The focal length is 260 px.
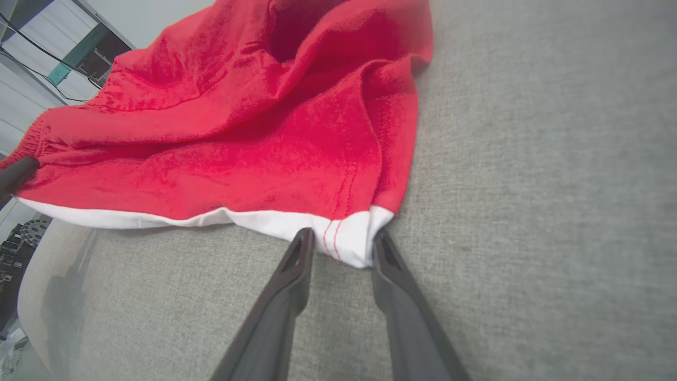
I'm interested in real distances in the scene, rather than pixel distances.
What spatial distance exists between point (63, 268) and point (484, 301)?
38.5cm

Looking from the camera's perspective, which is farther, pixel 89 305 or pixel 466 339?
pixel 89 305

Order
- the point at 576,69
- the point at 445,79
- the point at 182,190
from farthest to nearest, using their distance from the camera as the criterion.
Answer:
the point at 182,190
the point at 445,79
the point at 576,69

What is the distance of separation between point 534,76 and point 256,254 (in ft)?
0.440

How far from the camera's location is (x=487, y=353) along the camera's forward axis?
2.71 inches

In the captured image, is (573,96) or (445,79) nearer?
(573,96)

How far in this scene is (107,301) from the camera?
184 millimetres

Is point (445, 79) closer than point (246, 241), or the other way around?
point (445, 79)

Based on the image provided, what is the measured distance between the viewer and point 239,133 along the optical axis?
15.6cm

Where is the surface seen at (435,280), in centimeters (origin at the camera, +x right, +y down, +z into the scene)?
(3.0, 2.2, 8.1)

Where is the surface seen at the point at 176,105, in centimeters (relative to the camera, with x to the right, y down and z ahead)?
(-11.9, -7.8, 18.9)

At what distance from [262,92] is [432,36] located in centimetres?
8.7

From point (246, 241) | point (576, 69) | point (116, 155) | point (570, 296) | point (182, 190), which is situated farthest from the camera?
point (116, 155)

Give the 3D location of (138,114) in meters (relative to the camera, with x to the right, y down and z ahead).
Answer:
(-0.150, -0.072, 0.191)

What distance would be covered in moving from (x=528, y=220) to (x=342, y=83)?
88 millimetres

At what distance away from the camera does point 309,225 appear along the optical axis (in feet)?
0.362

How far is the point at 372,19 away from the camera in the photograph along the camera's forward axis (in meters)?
0.106

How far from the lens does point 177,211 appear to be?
160 mm

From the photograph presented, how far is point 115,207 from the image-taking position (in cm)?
17.4

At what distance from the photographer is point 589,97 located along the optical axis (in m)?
0.079

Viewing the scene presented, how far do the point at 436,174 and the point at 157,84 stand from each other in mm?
222

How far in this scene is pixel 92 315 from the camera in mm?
192

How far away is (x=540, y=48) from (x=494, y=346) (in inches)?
4.22
